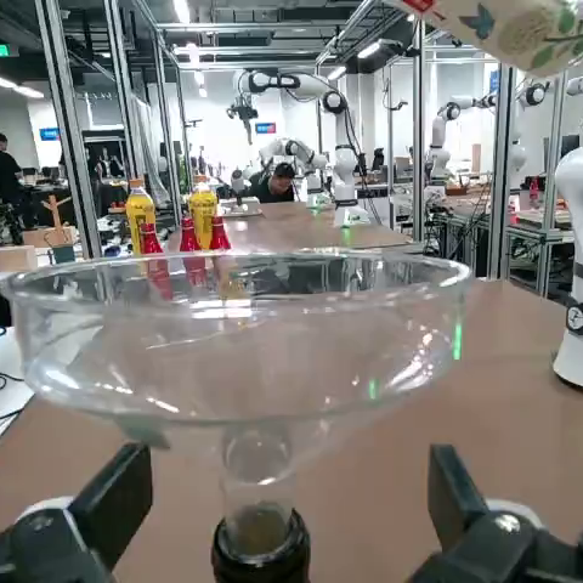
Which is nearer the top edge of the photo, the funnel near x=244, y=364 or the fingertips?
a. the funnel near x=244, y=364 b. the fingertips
a
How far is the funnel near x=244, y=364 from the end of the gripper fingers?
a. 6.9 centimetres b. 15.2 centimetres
a
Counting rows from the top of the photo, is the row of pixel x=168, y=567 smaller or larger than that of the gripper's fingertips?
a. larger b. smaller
a
